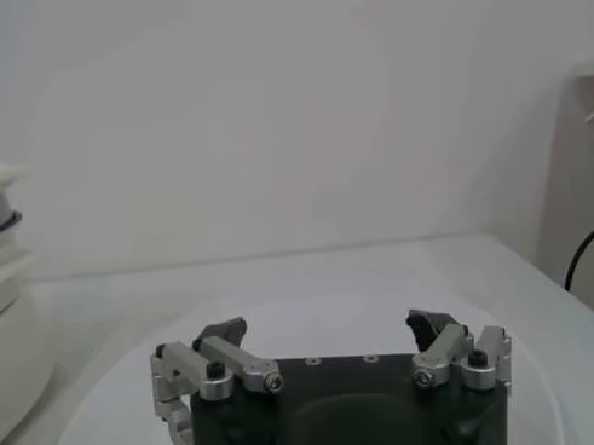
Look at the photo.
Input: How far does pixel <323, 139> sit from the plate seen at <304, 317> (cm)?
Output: About 26.8 centimeters.
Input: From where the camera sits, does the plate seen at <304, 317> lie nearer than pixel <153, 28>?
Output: yep
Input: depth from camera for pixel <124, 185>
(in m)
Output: Pixel <124, 185> sits about 0.596 meters away.
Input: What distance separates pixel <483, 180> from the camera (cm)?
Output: It's 55.3 centimeters away.
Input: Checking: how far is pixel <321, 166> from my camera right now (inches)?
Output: Approximately 22.3 inches.
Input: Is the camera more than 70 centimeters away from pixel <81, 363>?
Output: nope
